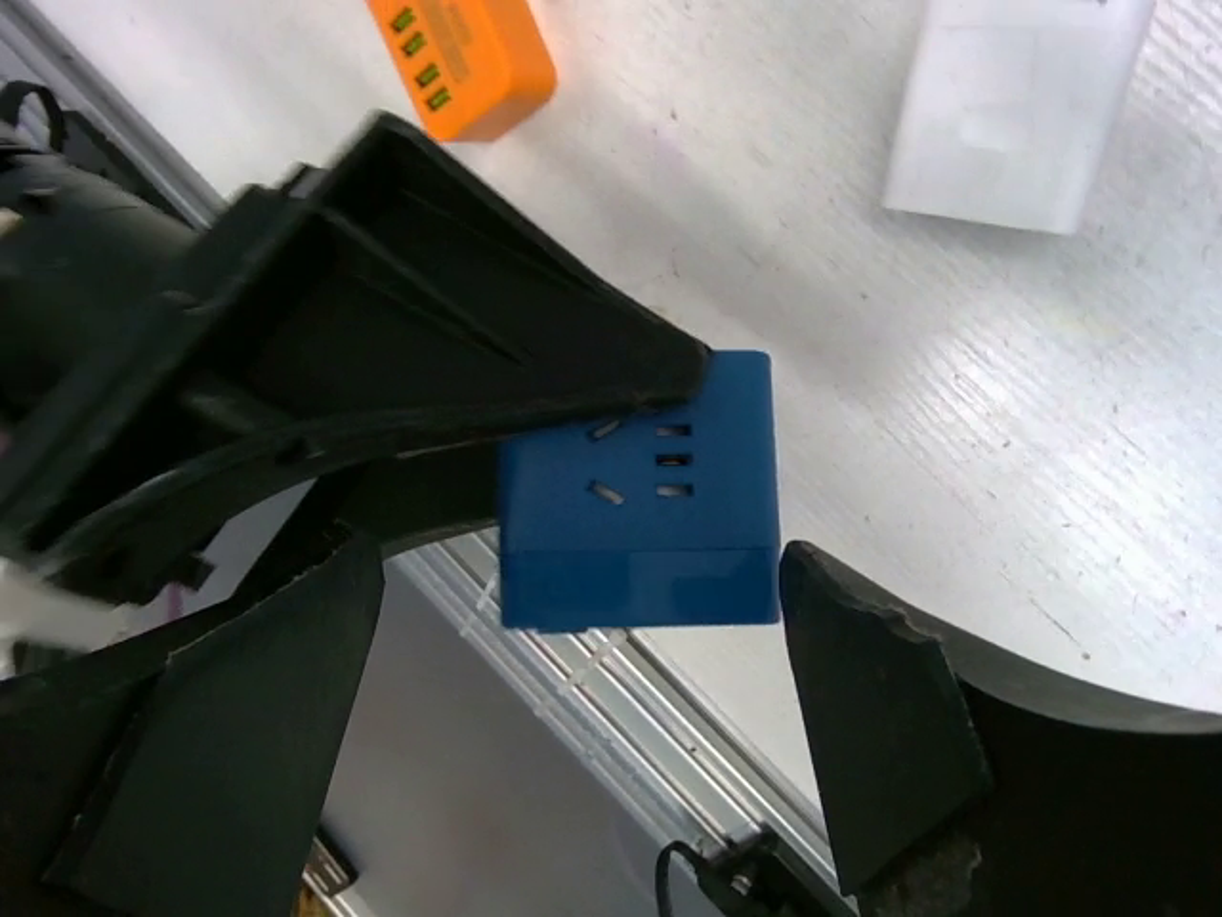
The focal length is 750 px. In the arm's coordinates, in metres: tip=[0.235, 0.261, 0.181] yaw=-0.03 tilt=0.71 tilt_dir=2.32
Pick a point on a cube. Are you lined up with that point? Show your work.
Cube: pixel (638, 497)
Where the gripper would land, going straight down: (584, 549)
Gap right in the image ≈ 0.007 m
Gap up in the image ≈ 0.009 m
Image right, in the arm's axes = (cos(yaw), sin(yaw)) = (cos(-0.03), sin(-0.03)) = (1.000, -0.030)
Image up, in the arm's axes = (-sin(yaw), cos(yaw)) = (0.030, 1.000)
Move = gap right × image right + gap up × image up = 0.007 × (1.000, -0.030) + 0.009 × (0.030, 1.000) = (0.007, 0.009) m
New position = tip + move = (0.235, 0.261) + (0.007, 0.009) = (0.242, 0.270) m
Length of the move = √(0.007² + 0.009²) = 0.011 m
Lined up (within 0.02 m)? 0.011 < 0.02, so yes
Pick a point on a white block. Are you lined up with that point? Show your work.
White block: pixel (1022, 106)
Where the gripper would land, going straight down: (584, 549)
Gap right in the image ≈ 0.052 m
Gap up in the image ≈ 0.087 m
Image right, in the arm's axes = (cos(yaw), sin(yaw)) = (cos(-0.03), sin(-0.03)) = (1.000, -0.030)
Image up, in the arm's axes = (-sin(yaw), cos(yaw)) = (0.030, 1.000)
Move = gap right × image right + gap up × image up = 0.052 × (1.000, -0.030) + 0.087 × (0.030, 1.000) = (0.055, 0.085) m
New position = tip + move = (0.235, 0.261) + (0.055, 0.085) = (0.290, 0.346) m
Length of the move = √(0.055² + 0.085²) = 0.101 m
Lined up (within 0.02 m)? 0.101 ≥ 0.02, so no
